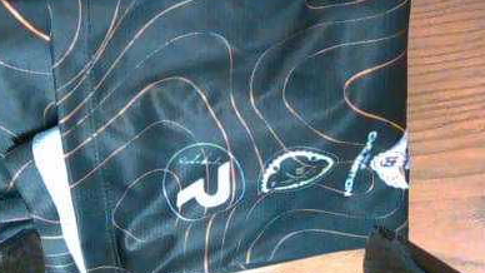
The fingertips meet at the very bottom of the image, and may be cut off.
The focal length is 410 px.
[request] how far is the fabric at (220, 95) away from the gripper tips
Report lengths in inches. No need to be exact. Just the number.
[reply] 5
